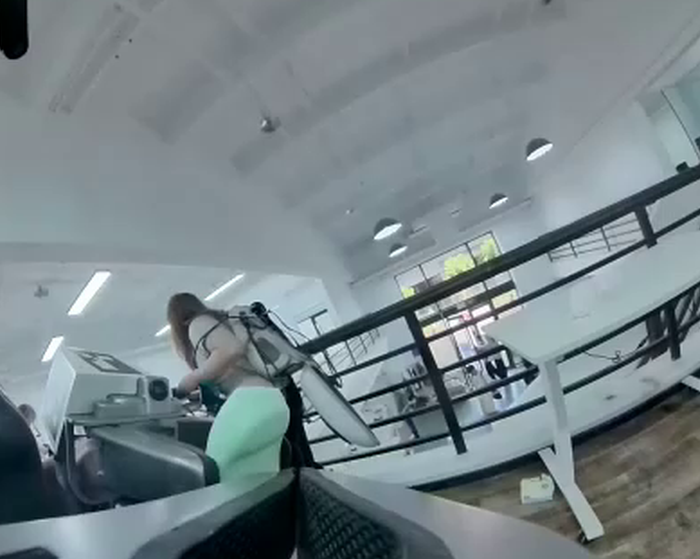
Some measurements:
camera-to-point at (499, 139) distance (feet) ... 19.1
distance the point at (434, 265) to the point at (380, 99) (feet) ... 17.4
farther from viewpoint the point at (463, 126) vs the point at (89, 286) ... point at (463, 126)
